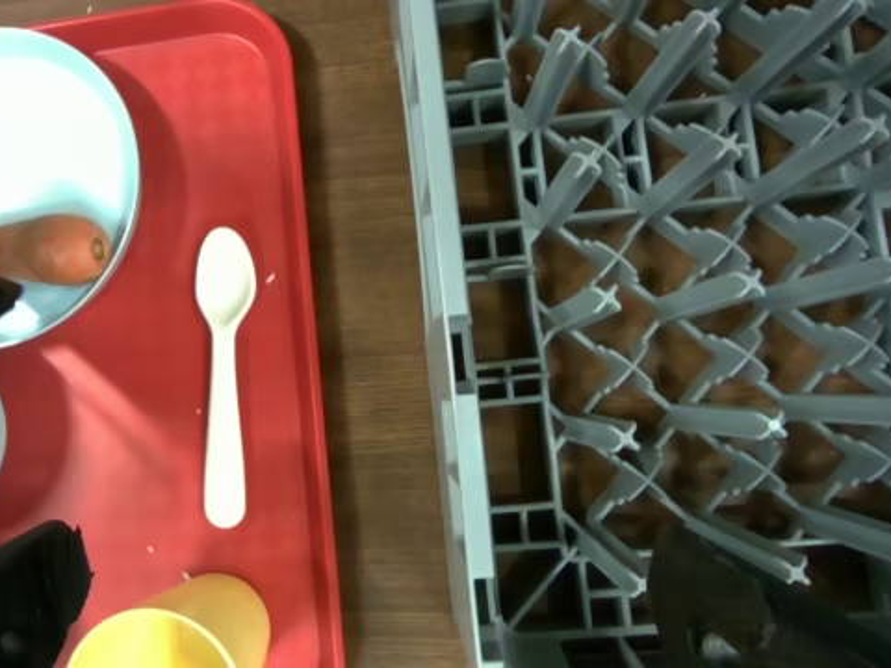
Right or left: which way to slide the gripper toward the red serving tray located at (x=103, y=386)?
left

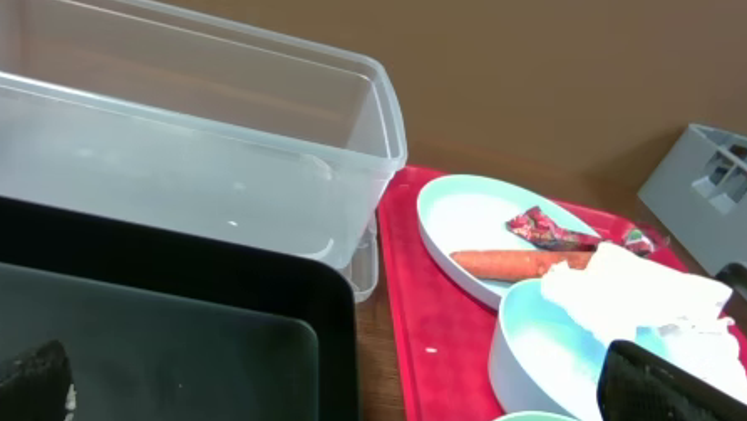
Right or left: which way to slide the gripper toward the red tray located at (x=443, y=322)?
right

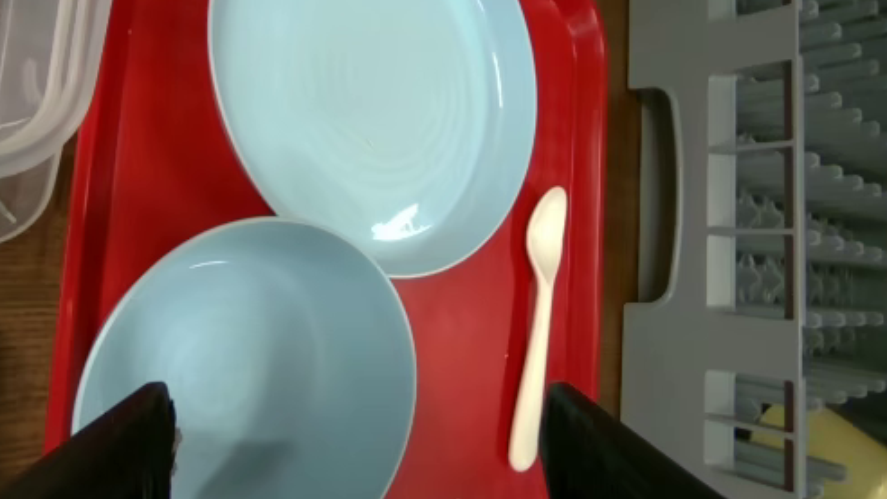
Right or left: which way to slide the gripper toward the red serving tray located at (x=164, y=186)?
left

